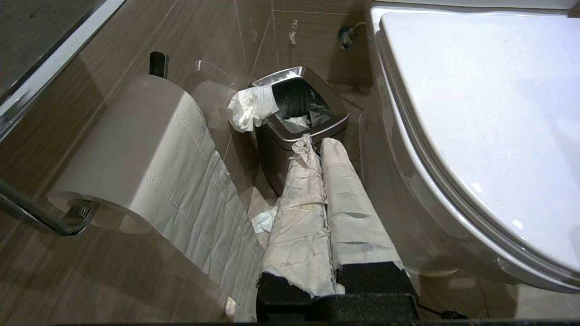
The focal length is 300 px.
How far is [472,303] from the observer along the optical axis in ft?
2.265

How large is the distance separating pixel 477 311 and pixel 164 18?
0.848 metres

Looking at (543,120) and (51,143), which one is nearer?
(51,143)

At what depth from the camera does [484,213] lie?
34.3 centimetres

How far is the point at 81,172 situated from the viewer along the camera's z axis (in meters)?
0.170

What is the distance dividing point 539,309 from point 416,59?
0.645 m

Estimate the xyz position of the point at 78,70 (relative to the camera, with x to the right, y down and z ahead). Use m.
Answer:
(-0.173, -0.078, 0.235)

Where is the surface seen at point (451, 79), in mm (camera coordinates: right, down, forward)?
(249, -138, 458)

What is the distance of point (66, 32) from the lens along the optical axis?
100mm

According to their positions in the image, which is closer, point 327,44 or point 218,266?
point 218,266

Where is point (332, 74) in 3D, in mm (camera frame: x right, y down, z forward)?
(156, -354, 1124)

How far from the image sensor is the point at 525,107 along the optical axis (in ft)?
1.380

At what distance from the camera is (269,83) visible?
706mm

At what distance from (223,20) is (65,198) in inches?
18.26

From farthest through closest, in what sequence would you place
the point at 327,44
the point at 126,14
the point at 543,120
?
the point at 327,44 > the point at 543,120 > the point at 126,14

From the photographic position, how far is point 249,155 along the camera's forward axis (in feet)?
2.654

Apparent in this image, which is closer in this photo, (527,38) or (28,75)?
(28,75)

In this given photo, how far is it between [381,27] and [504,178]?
357 millimetres

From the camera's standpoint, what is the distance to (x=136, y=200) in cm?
17.6

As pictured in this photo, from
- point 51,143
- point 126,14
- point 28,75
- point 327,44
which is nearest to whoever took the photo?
point 28,75

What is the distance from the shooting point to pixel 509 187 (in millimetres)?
353

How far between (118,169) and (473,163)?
388 mm

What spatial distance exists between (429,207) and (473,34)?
0.343 metres
